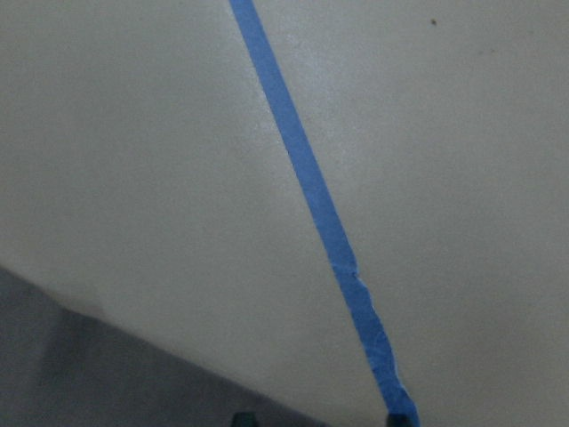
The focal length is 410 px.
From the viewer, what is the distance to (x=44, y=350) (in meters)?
0.170

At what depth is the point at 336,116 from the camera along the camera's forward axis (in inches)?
7.10

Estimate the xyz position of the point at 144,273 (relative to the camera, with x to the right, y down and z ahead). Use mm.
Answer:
(-59, 26, 173)

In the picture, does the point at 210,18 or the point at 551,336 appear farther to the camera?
the point at 210,18

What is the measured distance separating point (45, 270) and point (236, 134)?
10.1 cm

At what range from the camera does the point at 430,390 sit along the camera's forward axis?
0.154 metres

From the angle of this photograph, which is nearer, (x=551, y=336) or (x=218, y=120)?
(x=551, y=336)

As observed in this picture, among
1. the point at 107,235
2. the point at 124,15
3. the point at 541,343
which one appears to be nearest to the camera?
the point at 541,343

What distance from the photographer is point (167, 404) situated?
6.35 inches

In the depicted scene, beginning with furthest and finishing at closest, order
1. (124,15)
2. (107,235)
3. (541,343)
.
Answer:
(124,15), (107,235), (541,343)

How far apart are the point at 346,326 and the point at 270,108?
3.91 inches

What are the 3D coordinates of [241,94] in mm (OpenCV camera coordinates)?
(-20, -53, 187)

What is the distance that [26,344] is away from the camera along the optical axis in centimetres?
17.1

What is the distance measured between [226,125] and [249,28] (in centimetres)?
5.0

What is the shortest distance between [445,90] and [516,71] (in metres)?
0.032

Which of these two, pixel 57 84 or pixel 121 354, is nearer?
pixel 121 354

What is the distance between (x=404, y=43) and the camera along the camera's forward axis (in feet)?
0.607

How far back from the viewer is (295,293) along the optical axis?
0.166 meters

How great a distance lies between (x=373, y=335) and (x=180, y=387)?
0.258 feet

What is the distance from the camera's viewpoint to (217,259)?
17.2 centimetres

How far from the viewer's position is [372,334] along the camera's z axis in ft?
0.525

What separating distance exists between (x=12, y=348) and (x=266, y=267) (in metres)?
0.112

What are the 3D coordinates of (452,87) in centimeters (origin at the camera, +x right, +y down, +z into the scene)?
(7.3, -5.4, 17.9)
